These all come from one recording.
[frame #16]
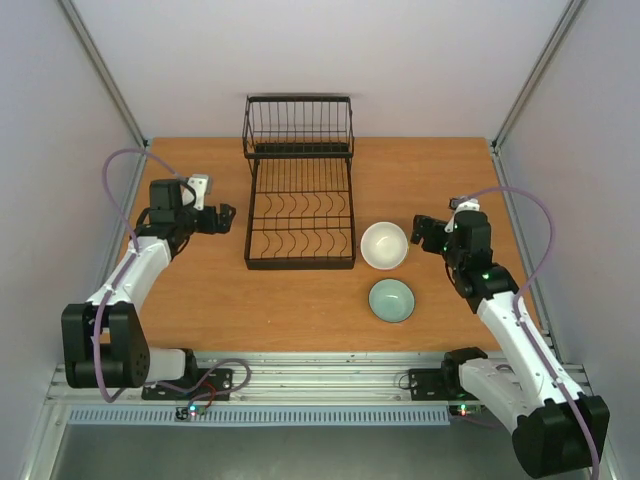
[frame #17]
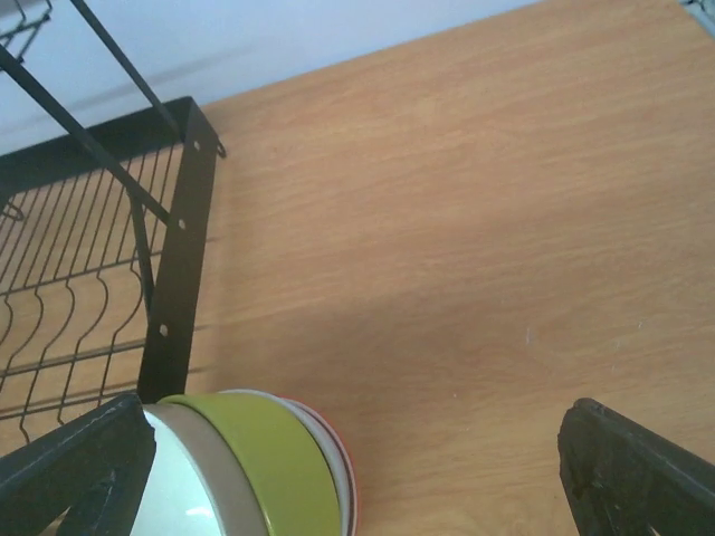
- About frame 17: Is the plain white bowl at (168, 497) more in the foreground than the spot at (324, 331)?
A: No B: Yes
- B
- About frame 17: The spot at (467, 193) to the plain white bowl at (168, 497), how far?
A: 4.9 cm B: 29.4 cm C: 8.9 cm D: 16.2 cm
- B
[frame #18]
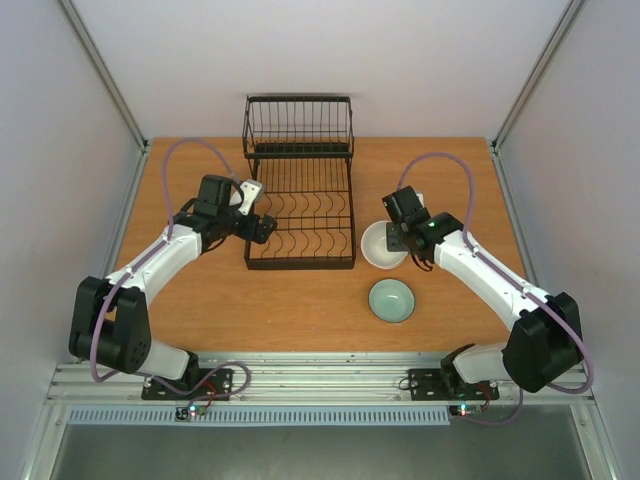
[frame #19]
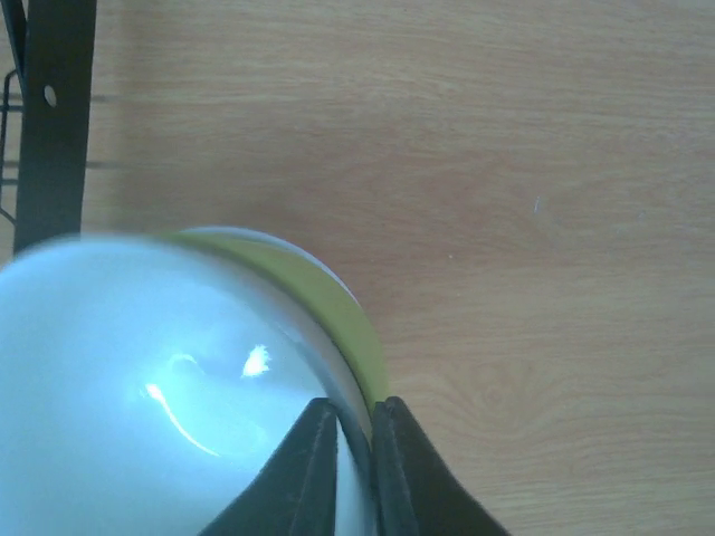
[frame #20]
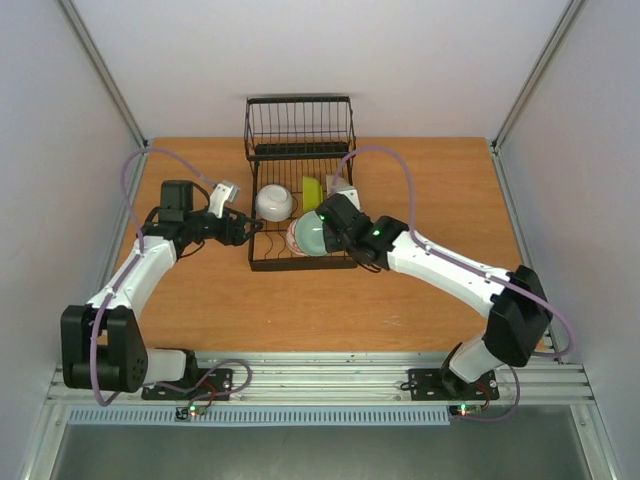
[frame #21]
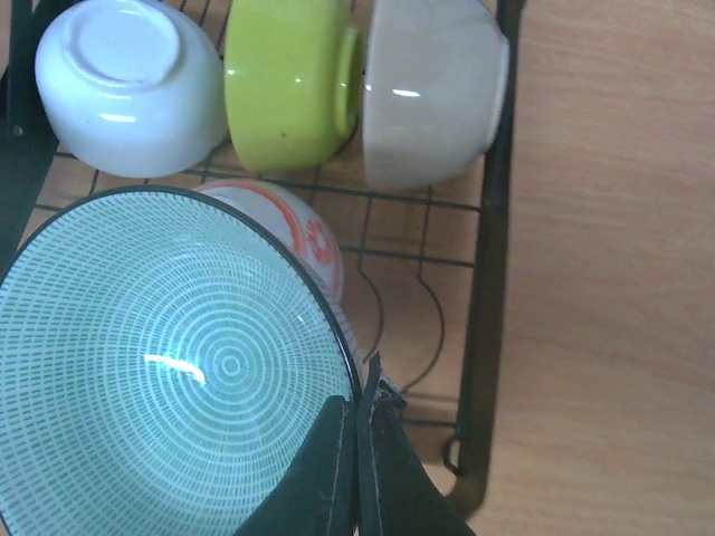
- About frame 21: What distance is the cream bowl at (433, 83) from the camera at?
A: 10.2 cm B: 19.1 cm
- B
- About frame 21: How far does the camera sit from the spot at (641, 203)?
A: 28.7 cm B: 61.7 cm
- A
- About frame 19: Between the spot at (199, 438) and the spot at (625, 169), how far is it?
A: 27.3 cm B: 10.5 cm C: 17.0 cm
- A
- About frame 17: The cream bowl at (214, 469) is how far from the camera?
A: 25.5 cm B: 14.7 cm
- B
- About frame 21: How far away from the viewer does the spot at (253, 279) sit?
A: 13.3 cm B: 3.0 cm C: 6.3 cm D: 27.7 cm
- A
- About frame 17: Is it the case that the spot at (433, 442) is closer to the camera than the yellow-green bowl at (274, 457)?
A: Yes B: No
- B
